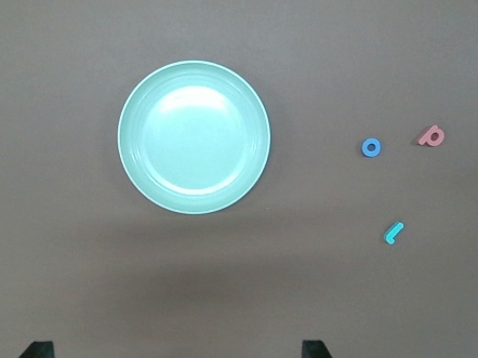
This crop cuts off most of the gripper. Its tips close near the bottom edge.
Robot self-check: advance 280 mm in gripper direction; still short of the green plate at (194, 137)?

yes

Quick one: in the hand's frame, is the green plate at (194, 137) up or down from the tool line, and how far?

up: 98 mm

